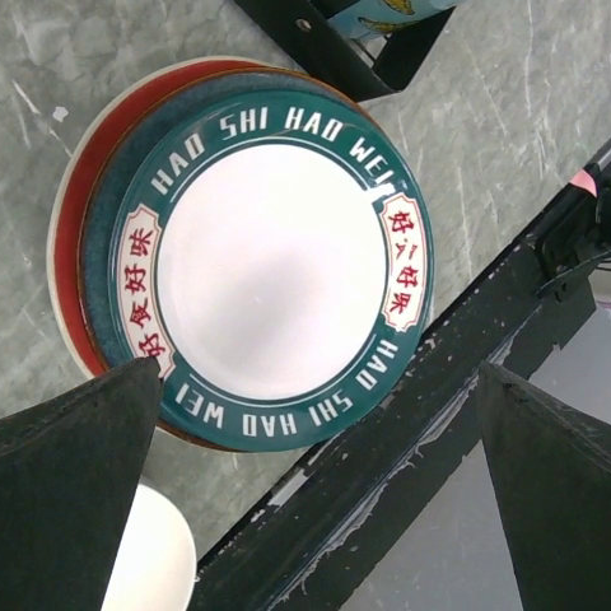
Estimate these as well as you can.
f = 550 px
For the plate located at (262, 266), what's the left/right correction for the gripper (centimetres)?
left by 3.8
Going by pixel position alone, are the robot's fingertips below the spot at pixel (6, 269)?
yes
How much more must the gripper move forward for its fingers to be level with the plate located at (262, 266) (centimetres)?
13.7
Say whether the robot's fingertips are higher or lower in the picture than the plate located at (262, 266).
lower
